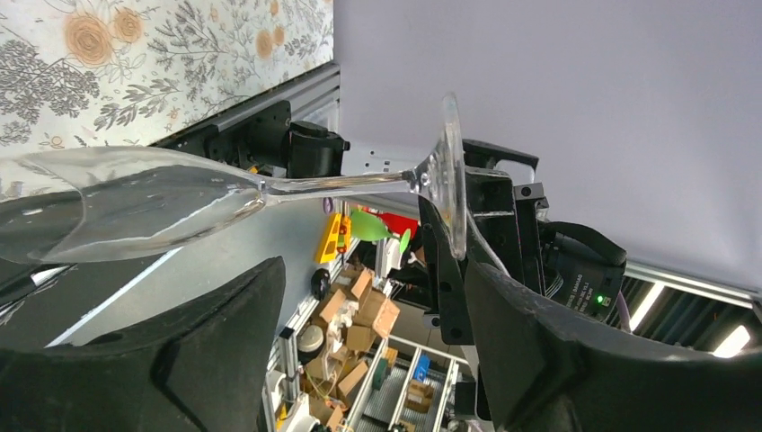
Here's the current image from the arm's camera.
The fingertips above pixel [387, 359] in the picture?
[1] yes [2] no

1

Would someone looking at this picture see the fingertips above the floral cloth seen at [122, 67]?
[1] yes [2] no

2

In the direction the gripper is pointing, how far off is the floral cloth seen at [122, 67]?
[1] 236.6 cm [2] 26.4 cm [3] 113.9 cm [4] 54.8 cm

2

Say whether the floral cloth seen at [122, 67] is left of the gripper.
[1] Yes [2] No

1

